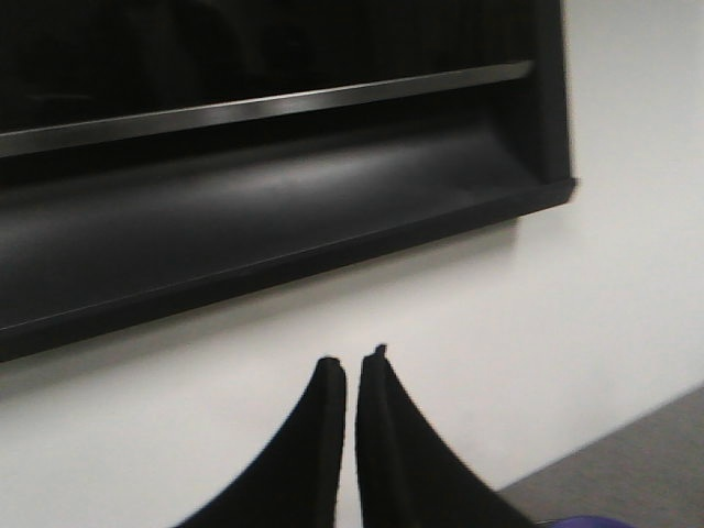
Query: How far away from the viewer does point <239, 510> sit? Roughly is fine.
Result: 6 cm.
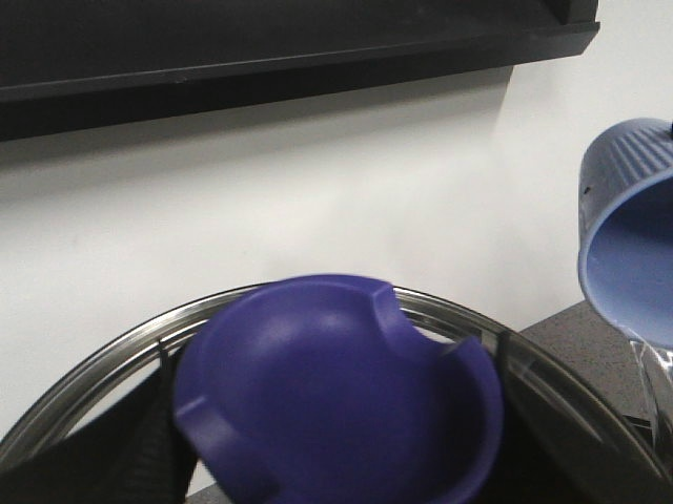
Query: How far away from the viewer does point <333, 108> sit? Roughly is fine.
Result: 37 cm.
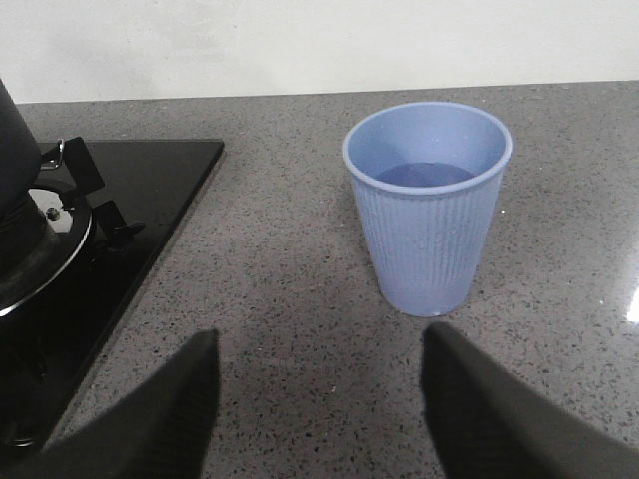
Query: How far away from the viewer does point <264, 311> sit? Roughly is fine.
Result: 31 cm.
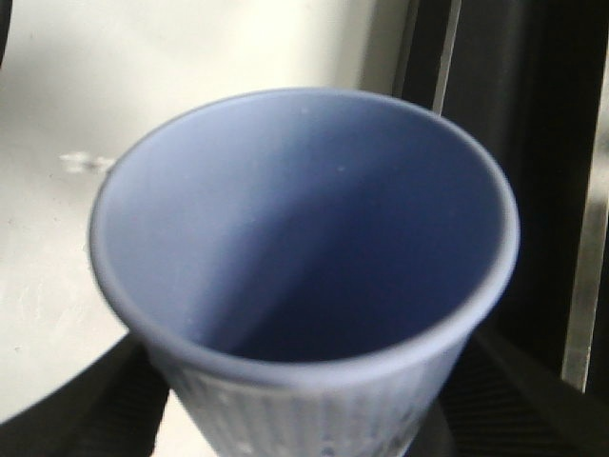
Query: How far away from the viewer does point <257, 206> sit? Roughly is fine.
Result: 13 cm.
